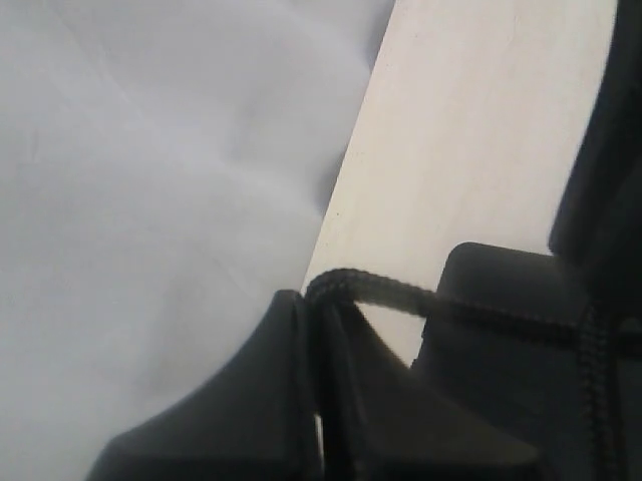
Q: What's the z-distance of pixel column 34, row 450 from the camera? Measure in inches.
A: 14.0 in
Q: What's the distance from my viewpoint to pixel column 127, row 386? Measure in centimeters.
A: 39.8 cm
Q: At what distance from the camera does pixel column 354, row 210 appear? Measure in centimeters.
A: 46.8 cm
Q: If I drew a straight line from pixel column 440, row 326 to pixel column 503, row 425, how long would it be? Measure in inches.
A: 2.4 in
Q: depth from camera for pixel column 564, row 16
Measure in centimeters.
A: 36.9 cm
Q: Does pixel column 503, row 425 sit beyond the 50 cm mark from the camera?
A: no
